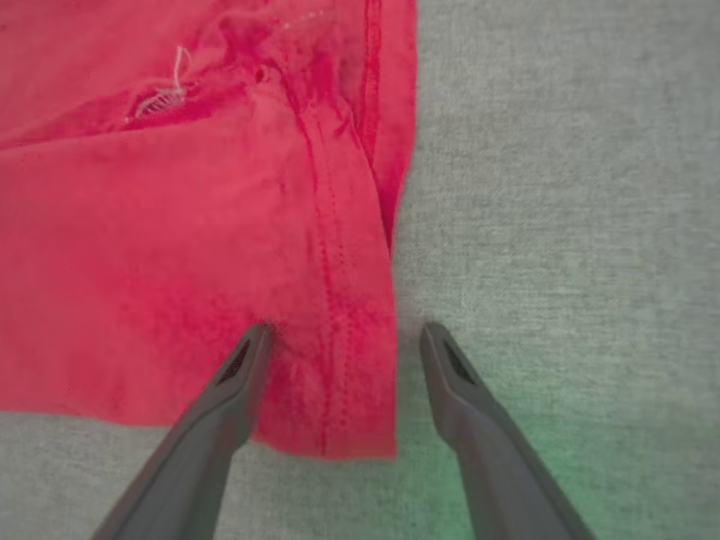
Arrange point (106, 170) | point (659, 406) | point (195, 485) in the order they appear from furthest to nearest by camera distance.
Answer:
1. point (106, 170)
2. point (659, 406)
3. point (195, 485)

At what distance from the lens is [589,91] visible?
0.370 feet

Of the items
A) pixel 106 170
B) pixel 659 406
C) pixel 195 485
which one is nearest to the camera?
pixel 195 485

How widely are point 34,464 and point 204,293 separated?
0.295 ft

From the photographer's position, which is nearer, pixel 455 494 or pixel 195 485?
pixel 195 485

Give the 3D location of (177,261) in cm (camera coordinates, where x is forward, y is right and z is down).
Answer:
(11.6, -5.9, -0.3)

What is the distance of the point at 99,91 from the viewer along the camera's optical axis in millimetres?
135

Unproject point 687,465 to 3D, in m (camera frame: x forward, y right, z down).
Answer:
(0.091, 0.080, 0.047)

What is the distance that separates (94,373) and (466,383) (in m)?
0.116

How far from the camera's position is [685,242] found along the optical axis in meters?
0.101

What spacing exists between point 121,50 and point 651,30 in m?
0.186

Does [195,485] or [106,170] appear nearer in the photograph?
[195,485]

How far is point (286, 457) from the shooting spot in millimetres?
105

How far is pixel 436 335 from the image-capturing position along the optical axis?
0.096 m

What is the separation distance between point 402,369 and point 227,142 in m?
0.089

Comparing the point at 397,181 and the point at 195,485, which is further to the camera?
the point at 397,181

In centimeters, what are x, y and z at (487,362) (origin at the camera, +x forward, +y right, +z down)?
(10.2, 3.4, 2.5)

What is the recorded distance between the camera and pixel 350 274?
103 millimetres

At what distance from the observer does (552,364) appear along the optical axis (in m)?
0.099

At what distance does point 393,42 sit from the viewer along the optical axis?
0.121m

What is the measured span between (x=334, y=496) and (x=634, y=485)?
75 mm

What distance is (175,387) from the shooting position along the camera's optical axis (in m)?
0.110
